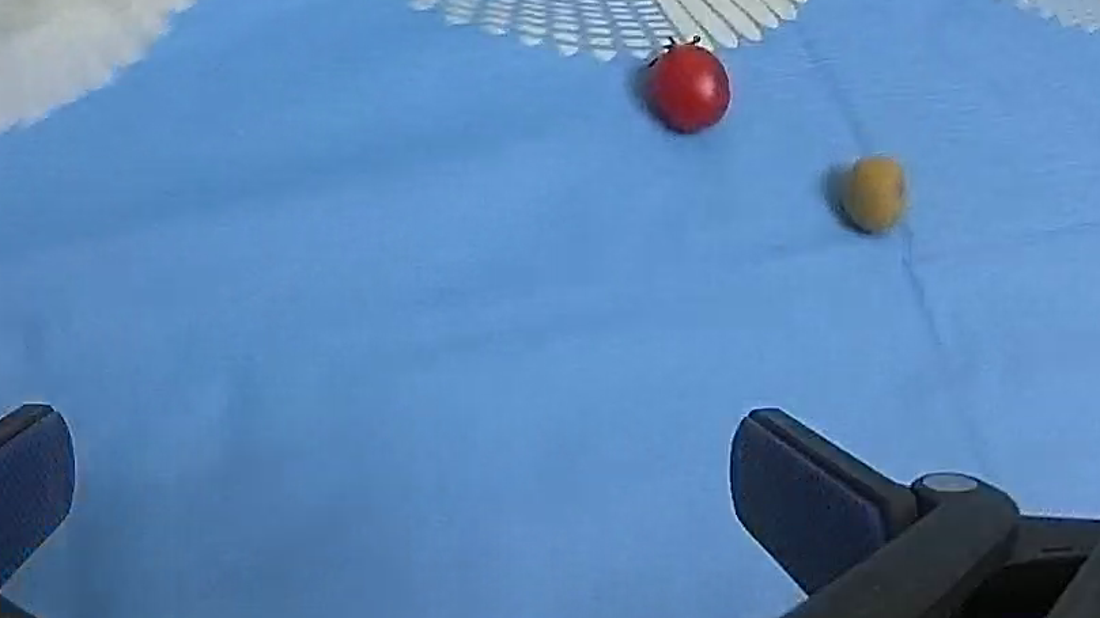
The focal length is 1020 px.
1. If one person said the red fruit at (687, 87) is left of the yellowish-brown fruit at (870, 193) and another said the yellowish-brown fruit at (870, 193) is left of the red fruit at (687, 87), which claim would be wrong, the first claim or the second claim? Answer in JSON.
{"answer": "the second claim"}
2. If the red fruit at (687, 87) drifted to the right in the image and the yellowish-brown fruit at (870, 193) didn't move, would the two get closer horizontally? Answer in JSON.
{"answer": "yes"}
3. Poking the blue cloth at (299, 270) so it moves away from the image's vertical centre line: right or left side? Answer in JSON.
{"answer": "right"}
